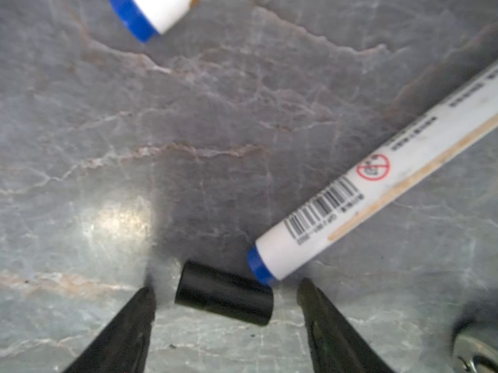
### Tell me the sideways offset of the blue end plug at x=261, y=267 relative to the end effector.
Right 1.2 centimeters

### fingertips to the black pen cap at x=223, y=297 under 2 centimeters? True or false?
True

